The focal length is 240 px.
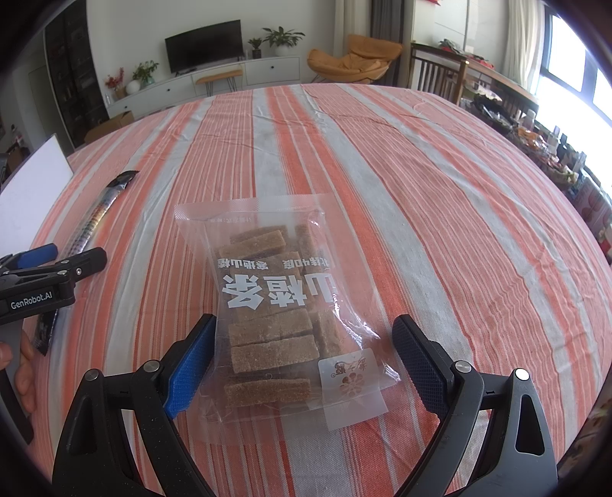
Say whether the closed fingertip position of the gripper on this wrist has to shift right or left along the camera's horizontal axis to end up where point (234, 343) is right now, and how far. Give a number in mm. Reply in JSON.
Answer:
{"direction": "left", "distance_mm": 30}

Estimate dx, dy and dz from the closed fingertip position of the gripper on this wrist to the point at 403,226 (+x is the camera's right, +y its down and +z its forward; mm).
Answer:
(72, -55, 30)

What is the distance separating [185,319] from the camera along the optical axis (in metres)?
0.120

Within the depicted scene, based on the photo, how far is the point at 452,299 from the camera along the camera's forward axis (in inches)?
4.81

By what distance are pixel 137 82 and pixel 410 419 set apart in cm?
323.4

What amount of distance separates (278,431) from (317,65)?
2069 mm

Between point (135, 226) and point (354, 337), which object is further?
point (135, 226)

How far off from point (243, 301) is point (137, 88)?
3111 millimetres

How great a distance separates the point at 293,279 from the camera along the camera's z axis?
4.43 inches

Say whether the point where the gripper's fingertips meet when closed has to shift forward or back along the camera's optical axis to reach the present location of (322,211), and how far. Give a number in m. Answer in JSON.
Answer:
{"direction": "forward", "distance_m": 0.040}

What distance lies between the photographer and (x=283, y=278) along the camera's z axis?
112mm

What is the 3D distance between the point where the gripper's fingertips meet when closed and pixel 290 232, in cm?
4.9

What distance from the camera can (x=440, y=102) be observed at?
1.392 ft

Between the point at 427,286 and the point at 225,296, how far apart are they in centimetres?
11.5

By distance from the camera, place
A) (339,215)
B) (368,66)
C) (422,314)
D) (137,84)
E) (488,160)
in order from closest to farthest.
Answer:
1. (422,314)
2. (339,215)
3. (488,160)
4. (368,66)
5. (137,84)

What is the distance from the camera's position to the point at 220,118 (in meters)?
0.312

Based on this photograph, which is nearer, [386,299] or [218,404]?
[218,404]

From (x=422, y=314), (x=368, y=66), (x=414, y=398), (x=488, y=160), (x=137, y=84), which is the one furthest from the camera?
(x=137, y=84)

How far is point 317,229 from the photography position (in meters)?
0.157

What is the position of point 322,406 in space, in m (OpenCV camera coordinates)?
(0.009, 0.071, 0.091)

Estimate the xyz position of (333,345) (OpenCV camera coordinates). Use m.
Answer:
(0.014, 0.041, 0.097)

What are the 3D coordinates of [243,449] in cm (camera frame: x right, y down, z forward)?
(-2.7, 9.1, 7.8)

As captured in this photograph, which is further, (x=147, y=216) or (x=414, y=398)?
(x=147, y=216)

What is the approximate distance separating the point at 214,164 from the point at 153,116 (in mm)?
372

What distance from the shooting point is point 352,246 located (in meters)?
0.150

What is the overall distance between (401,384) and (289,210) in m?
0.132

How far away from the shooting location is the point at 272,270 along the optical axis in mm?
115
